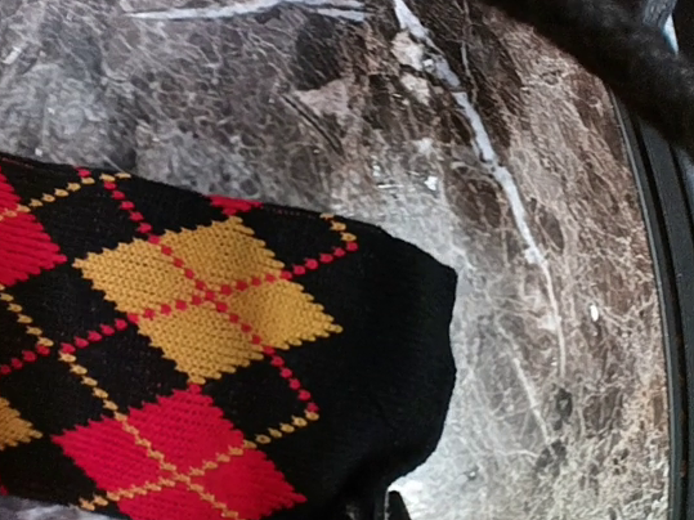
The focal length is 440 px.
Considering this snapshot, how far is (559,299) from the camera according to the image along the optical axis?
0.413ft

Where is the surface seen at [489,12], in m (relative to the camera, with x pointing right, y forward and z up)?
(0.053, 0.144, 0.095)

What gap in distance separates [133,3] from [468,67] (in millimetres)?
107

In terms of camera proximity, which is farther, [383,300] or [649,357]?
[649,357]

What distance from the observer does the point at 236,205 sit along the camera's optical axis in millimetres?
97

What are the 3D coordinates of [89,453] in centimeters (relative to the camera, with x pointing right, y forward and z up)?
(-5.5, 7.6, -4.0)

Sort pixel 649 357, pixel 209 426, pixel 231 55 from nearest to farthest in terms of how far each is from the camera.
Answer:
pixel 209 426, pixel 231 55, pixel 649 357

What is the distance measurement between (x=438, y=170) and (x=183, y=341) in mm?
81

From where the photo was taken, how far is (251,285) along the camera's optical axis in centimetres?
9.4

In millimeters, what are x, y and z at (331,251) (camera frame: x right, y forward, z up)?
(-4, 102, 2)

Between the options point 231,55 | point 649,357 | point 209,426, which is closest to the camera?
point 209,426

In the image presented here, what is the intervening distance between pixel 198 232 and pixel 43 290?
1.48 inches

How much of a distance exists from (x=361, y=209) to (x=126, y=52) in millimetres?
77

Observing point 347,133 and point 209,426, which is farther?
point 347,133

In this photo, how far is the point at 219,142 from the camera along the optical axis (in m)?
0.10

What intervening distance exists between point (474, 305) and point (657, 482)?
116 millimetres

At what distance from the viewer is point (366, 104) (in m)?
0.12

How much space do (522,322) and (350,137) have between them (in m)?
0.07

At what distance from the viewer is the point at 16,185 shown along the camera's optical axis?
0.08 m

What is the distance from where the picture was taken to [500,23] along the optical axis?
14.4 cm

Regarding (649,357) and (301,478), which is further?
(649,357)

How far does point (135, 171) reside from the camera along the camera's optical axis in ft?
0.32

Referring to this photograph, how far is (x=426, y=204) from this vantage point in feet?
0.39
